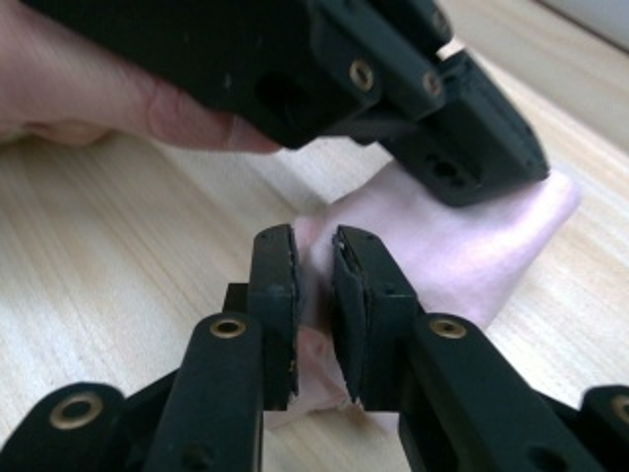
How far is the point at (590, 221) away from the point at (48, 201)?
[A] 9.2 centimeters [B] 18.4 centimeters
B
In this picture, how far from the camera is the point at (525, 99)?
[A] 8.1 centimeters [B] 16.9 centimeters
B
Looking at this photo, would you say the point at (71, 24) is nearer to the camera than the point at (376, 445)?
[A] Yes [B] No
A
